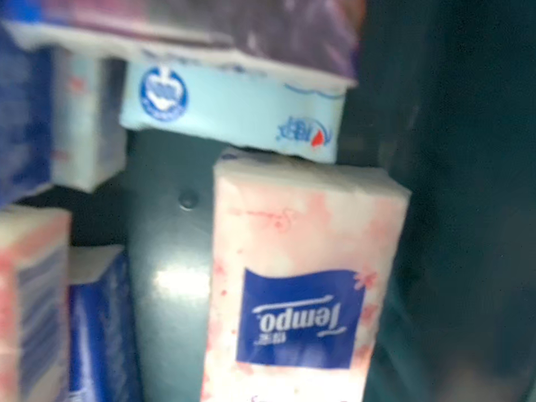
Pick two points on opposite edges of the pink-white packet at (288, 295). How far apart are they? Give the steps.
True span ≈ 4.4 cm
Edges: (211, 285), (381, 307)
Span in the image = sqrt((381 - 211)^2 + (307 - 285)^2) = 171 px
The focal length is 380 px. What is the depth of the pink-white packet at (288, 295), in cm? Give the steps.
Depth = focal length * true span / span in the image = 380 * 4.4 / 171 = 9.8 cm
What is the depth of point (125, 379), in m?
0.12
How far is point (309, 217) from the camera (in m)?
0.09
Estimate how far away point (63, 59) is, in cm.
7.6
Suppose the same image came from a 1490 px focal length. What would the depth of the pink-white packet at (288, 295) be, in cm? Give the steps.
Depth = focal length * true span / span in the image = 1490 * 4.4 / 171 = 38.3 cm
